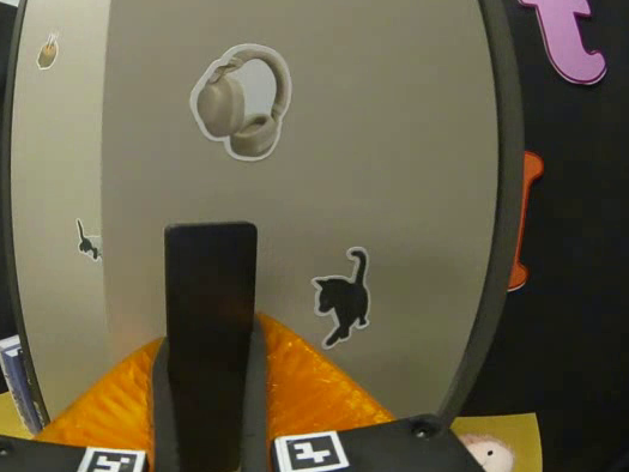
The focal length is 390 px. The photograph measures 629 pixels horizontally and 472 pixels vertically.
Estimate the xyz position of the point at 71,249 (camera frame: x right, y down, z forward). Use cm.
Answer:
(-25.9, 2.5, 35.5)

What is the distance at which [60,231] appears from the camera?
0.354 m

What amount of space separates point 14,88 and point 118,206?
394 mm

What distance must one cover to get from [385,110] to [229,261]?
0.108 m

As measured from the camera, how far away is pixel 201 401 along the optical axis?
0.118 m

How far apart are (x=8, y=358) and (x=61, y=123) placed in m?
0.505

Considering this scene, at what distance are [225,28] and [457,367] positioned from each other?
0.978 ft

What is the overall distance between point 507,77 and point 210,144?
0.229 metres

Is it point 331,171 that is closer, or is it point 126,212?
point 126,212

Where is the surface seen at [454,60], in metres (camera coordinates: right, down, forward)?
(0.090, -0.108, 0.193)

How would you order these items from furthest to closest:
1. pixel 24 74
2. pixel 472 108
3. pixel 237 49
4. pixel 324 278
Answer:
1. pixel 24 74
2. pixel 472 108
3. pixel 324 278
4. pixel 237 49

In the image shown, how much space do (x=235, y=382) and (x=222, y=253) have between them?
0.172 feet

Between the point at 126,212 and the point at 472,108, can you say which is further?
the point at 472,108

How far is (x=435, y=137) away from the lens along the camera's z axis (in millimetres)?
187

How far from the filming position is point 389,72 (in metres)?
0.169

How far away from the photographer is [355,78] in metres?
0.161

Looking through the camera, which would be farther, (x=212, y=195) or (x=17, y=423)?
(x=17, y=423)

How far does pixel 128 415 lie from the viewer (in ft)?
0.270

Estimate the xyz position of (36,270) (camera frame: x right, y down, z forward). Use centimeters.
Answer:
(-33.1, 6.1, 37.6)

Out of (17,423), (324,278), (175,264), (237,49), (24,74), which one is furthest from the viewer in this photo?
(17,423)

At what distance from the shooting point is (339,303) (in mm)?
173

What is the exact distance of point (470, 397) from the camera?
32.09 inches

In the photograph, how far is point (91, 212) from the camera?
0.338m
